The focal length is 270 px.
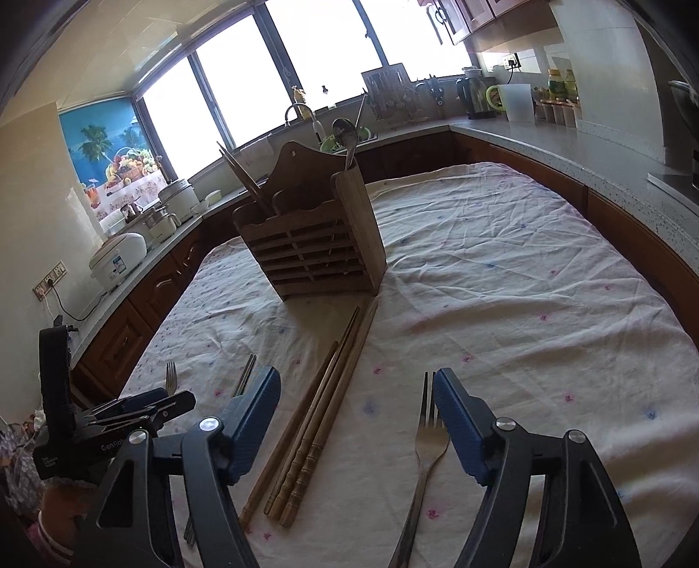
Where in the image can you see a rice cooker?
(118, 258)

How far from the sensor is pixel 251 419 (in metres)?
0.08

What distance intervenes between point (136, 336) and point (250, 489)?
1.08 m

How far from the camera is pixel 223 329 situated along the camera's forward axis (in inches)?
14.00

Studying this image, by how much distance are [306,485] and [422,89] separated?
5.750 feet

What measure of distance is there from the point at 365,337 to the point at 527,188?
0.39m

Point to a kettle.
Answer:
(474, 98)

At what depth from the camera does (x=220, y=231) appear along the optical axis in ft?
4.68

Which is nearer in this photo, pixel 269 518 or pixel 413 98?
pixel 269 518

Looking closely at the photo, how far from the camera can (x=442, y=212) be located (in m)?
0.41

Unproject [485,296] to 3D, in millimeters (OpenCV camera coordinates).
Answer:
(126, -4, 240)

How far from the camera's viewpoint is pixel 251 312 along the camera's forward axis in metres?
0.36

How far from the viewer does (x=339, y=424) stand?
0.638ft

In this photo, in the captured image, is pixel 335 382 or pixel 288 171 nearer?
pixel 335 382

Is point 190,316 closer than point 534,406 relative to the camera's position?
No

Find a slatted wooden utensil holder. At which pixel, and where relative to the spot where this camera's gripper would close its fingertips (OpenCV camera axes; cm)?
(310,236), offset (-4.8, -10.3, 14.6)

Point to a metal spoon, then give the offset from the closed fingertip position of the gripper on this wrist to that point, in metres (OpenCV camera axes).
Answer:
(345, 136), offset (-0.010, -0.199, 0.102)

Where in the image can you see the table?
(568,144)

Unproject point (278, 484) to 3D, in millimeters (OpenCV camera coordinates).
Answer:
(-57, 139, 162)

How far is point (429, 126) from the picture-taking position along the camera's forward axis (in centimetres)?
108.1

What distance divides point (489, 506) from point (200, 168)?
2.56m

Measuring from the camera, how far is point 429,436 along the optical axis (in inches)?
6.41
